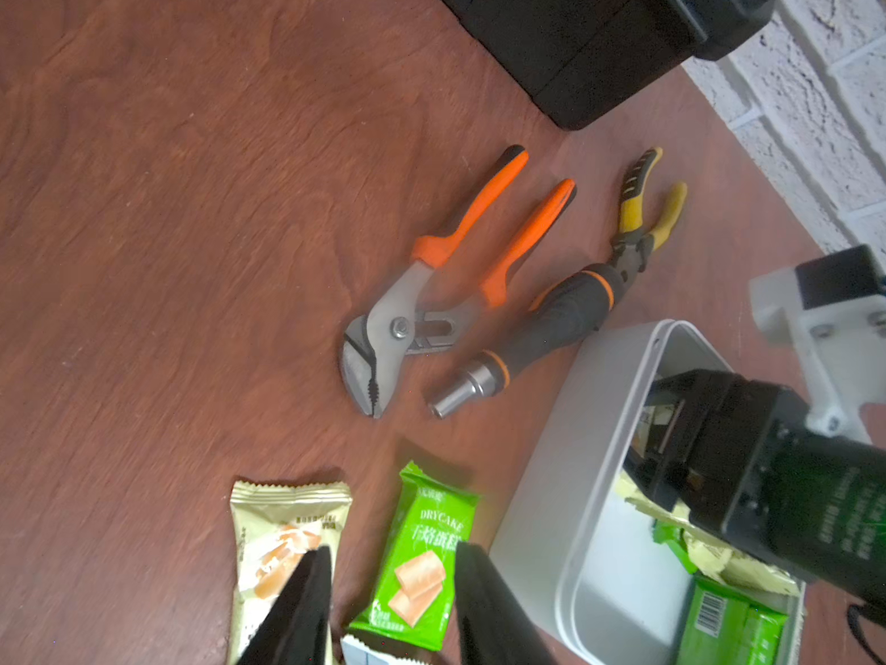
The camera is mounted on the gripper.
The gripper needs to line up with the black screwdriver handle located at (557, 323); what side-to-side move does that take? Use inches.
=> 3.7 inches to the right.
Are you pointing at the pale packet located at (273, 535) closely enough that the miss is under 2 inches? (yes/no)
=> No.
What is the fingertip distance to the green packet located at (415, 552)? Use inches.
=> About 4.1 inches.
how much further does the gripper need to advance to be level with the black screwdriver handle located at (557, 323)
Use inches.
=> About 5.7 inches.
What is the depth gap between the gripper fingertips and the pale packet located at (273, 535), along the approach direction only? Use inches.
=> About 1.9 inches.
